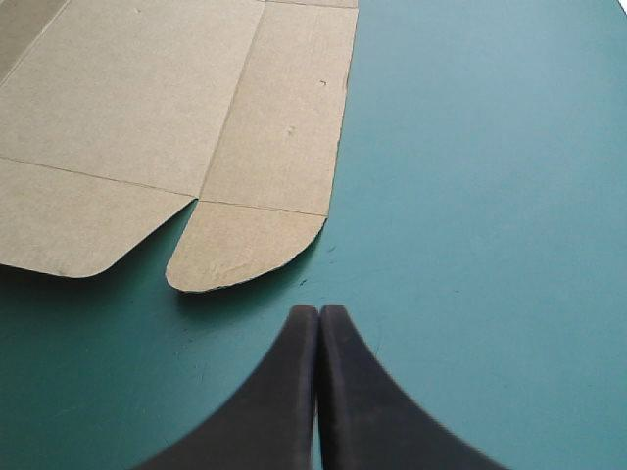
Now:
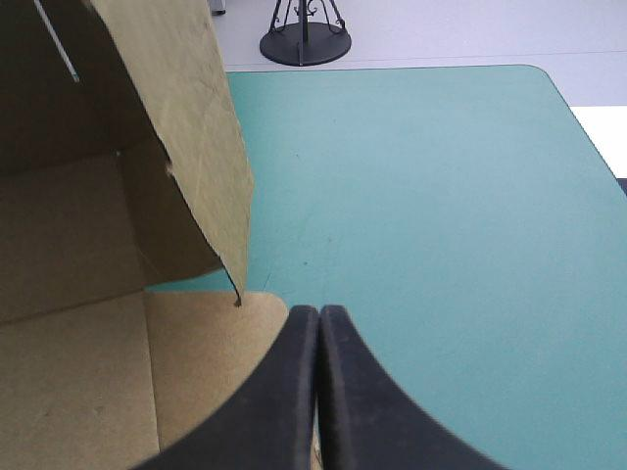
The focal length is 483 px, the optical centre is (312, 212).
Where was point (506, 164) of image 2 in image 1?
[529, 16]
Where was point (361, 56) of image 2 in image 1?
out of view
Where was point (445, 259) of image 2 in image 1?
[456, 104]
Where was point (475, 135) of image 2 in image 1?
out of view
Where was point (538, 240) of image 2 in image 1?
[554, 90]
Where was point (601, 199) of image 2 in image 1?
[623, 56]
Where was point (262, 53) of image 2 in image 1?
out of view
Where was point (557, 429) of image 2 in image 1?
[556, 257]
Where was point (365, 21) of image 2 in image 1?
out of view
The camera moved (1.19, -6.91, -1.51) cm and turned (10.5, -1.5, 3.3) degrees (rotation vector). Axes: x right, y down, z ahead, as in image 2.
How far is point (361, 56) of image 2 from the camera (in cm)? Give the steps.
Match in image 1: out of view, so can't triangulate
Depth by eye: about 263.0 cm
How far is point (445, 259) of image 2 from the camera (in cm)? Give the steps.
Match in image 1: (456, 104)
Lens distortion: small
With the camera's turn undone = (456, 104) rotated by (-10.5, 1.5, -3.3) degrees = (462, 185)
Disparity in y = 185 - 259 = -74 px
Pixels from centre = 185 - 212 = -27 px
Depth = (focal length * move down - pixels from centre * move ahead) / disparity = (483 * (-6.91) - (-27) * (-1.51)) / (-74) = (-3337.53 - 40.77) / (-74) = -3378.3 / (-74) = 45.7 cm
